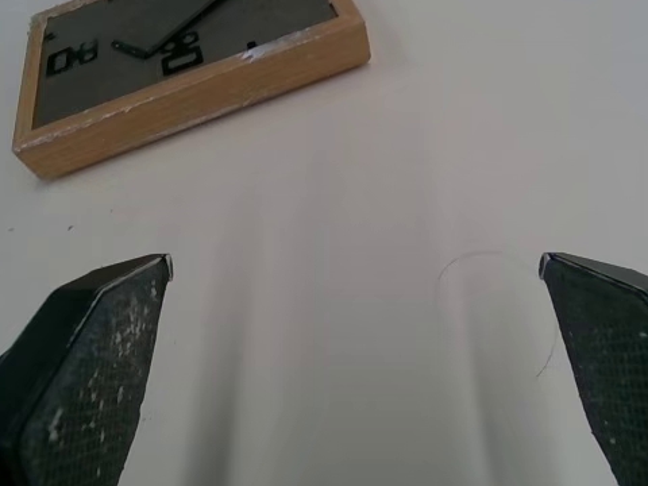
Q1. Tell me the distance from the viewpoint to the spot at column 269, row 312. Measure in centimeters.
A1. 16.4 centimeters.

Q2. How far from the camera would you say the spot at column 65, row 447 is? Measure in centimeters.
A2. 6.3 centimeters.

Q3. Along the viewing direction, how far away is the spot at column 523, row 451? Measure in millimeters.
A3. 131 millimeters.

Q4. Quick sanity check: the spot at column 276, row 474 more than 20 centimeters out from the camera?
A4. No.

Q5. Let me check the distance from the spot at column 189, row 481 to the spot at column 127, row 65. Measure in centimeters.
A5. 16.0 centimeters.

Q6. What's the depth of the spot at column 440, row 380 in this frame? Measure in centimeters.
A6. 14.3 centimeters.

